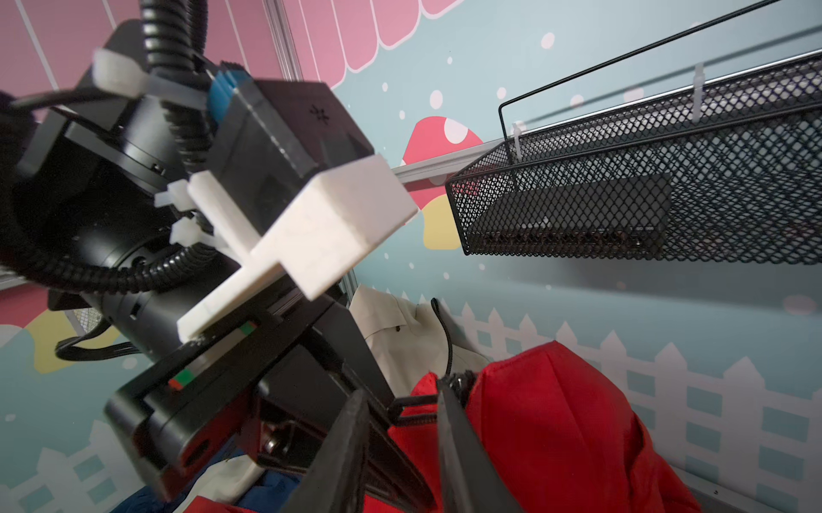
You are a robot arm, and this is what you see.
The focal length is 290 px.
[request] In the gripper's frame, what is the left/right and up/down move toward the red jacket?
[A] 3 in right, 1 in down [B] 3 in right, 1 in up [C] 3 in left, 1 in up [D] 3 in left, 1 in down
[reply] A
